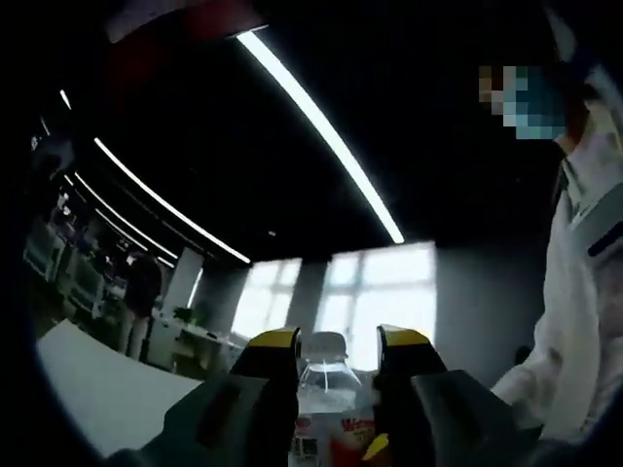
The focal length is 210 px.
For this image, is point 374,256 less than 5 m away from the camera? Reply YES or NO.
YES

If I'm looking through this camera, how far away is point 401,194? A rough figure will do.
Its depth is about 2.6 m.

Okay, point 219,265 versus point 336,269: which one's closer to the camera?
Point 336,269, it seems.

